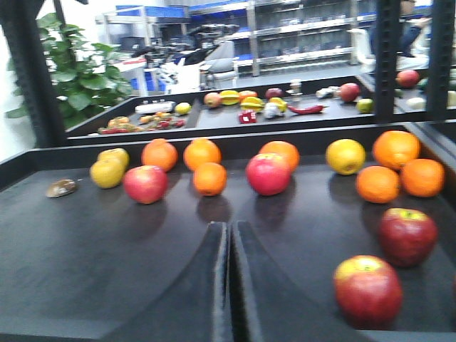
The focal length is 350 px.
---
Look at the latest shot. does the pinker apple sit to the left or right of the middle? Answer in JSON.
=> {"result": "left"}
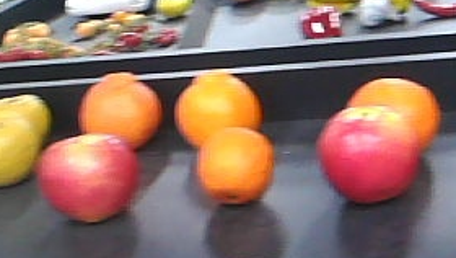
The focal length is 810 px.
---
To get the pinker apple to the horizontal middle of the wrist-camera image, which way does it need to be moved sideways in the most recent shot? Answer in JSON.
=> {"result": "right"}
